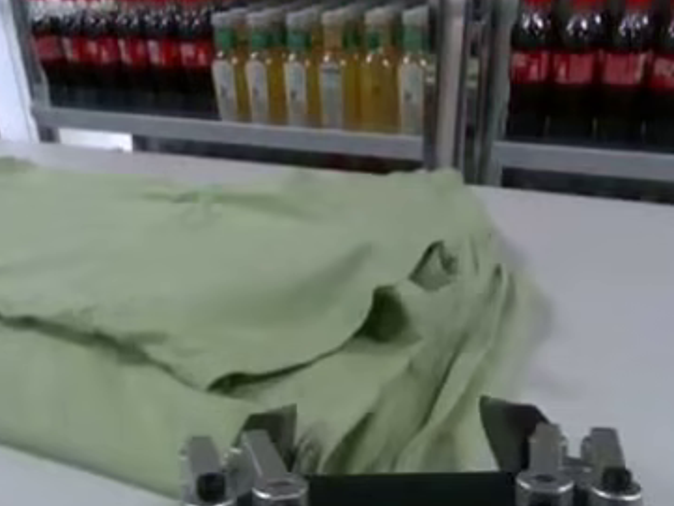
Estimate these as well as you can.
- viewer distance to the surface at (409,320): 32.8 centimeters
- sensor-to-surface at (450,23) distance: 89.2 centimeters
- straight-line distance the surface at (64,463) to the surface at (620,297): 32.2 centimeters
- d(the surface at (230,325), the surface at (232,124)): 89.2 centimeters
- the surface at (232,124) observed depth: 118.6 centimeters
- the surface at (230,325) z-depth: 35.0 centimeters
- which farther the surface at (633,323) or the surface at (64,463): the surface at (633,323)
